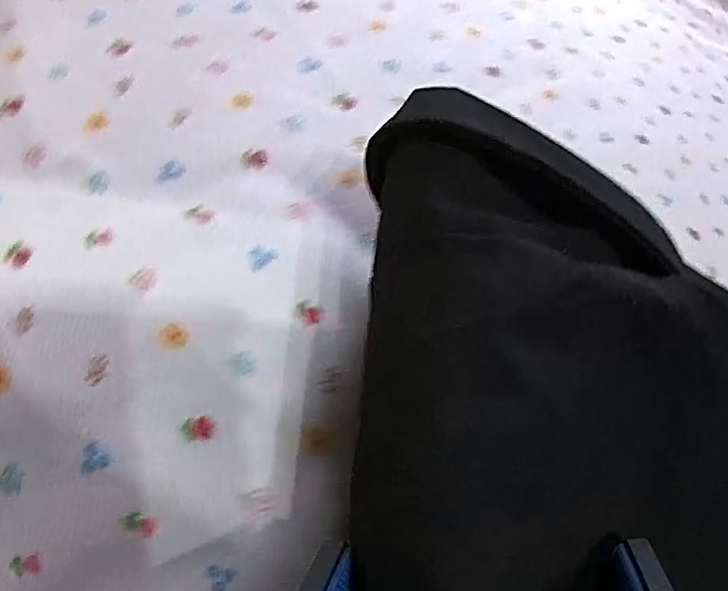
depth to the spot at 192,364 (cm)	14.9
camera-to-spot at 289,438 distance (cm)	14.9
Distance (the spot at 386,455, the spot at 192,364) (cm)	5.9
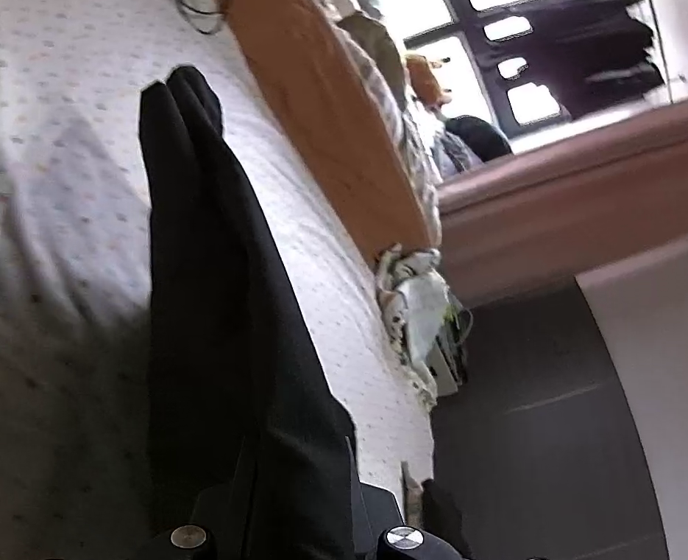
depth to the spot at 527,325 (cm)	214.1
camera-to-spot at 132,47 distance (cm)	44.2
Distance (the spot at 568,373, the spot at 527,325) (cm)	35.7
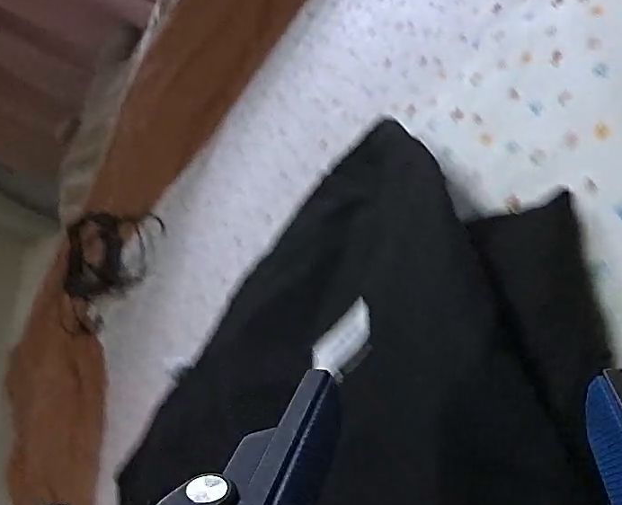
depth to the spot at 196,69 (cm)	83.3
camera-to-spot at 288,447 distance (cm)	9.1
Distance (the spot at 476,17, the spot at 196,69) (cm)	61.5
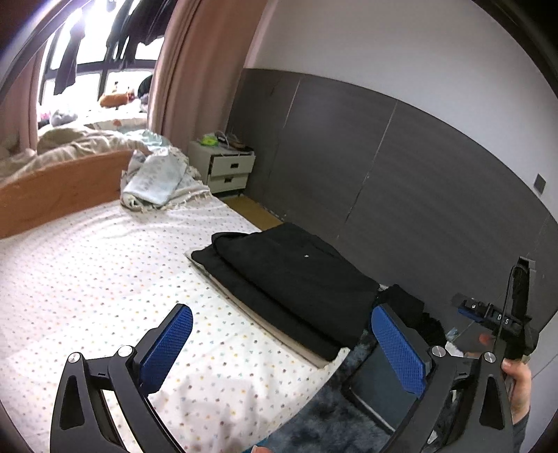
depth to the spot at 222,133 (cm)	140.8
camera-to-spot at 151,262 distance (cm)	47.9
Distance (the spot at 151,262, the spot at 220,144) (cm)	132.6
